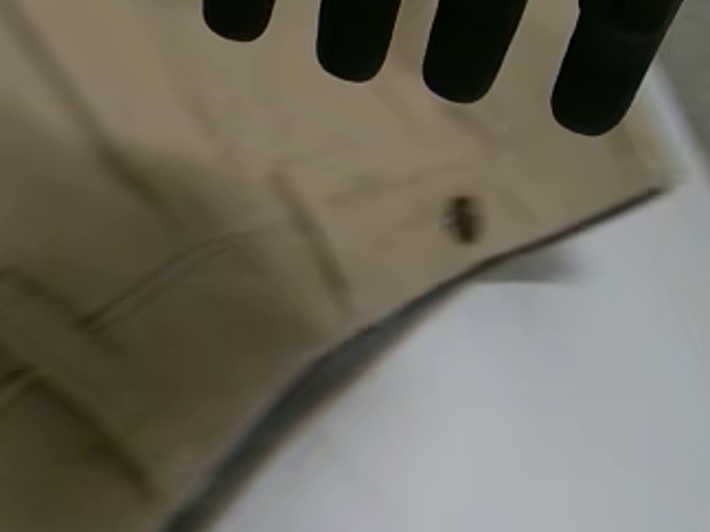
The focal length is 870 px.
Please report the distance between the lens and the point at (603, 255). (Unit: cm) Number only.
48.9
The point at (581, 498) is less than 30 cm from camera, true?
No.
Find the depth of the point at (325, 445). (Unit: cm) Number only.
26.9
How far back from the lens is the point at (467, 430) (cm)? Number only.
32.5
Along the viewing direction, how far away is the point at (597, 480) (cm)? Number only.
37.2
quick check: the point at (463, 368) or the point at (706, 487) closer to cam?
point at (463, 368)
